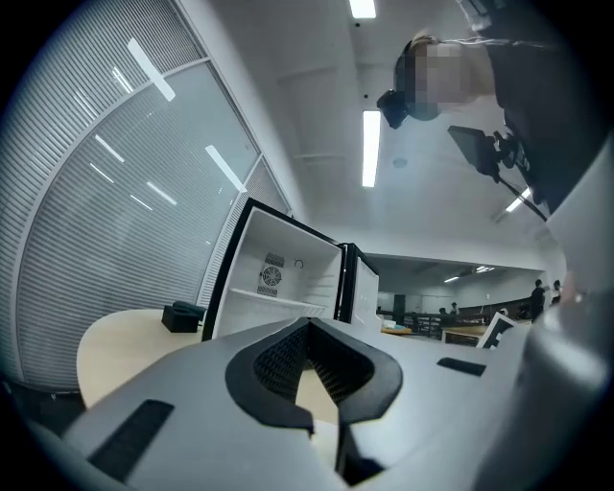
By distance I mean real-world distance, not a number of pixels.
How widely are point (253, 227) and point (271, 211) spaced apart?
10.5 cm

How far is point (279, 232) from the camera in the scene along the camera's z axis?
509 millimetres

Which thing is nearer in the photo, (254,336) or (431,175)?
(254,336)

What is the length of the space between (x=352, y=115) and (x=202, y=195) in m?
2.19

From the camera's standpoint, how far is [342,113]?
63.55 inches

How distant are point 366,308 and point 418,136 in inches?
97.39

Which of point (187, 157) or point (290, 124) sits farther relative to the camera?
point (290, 124)

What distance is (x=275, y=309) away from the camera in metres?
0.60

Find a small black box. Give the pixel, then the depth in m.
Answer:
[182, 314], 0.423 m

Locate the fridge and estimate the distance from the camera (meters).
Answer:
[279, 278], 0.626 meters

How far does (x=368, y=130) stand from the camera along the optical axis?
4.554 ft

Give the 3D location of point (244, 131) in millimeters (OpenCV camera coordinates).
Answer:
(-635, -1170, 1171)

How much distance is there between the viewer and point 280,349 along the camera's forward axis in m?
0.07

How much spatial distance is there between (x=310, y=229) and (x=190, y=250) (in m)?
0.90

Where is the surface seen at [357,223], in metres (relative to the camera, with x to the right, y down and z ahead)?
(1.143, -0.535, 3.182)

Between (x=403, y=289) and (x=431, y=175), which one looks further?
(x=403, y=289)

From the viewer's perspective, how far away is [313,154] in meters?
2.23

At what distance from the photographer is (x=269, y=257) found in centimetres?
62.6

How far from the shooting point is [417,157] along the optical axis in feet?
5.71
